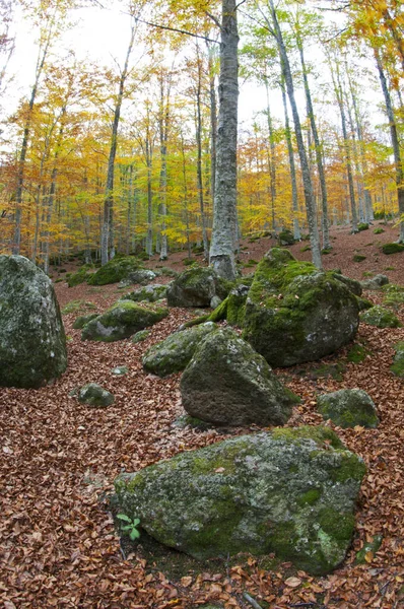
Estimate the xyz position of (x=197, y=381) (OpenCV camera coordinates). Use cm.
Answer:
(-6, 103, 503)

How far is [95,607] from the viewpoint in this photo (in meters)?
2.76

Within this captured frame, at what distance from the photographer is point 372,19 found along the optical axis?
2.88 metres

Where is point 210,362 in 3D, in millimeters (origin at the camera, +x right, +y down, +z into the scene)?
(115, 781, 5000)

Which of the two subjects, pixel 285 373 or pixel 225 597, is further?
pixel 285 373

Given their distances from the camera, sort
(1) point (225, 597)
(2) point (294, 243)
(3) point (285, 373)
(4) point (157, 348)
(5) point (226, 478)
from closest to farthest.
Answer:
(1) point (225, 597)
(5) point (226, 478)
(3) point (285, 373)
(4) point (157, 348)
(2) point (294, 243)

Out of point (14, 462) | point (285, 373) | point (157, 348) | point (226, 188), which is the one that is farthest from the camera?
point (226, 188)

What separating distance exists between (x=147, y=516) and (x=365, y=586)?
1.82 meters

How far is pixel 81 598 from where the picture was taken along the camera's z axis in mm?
2828

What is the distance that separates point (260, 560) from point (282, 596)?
336mm

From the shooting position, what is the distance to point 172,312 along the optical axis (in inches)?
367

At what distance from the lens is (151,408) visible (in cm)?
568

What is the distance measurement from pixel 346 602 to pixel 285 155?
28.3m

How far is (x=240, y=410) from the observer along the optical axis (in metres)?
4.80

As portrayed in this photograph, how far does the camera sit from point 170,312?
9.32m

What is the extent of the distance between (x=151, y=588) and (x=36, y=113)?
17.1m

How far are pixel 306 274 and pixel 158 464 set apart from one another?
13.9 ft

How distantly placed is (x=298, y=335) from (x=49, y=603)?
450cm

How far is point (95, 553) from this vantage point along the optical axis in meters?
3.24

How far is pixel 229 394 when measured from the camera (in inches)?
192

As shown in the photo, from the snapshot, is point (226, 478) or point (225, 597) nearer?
point (225, 597)

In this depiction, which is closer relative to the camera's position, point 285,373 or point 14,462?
point 14,462

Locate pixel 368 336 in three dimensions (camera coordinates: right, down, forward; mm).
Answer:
(2988, 572, 6691)
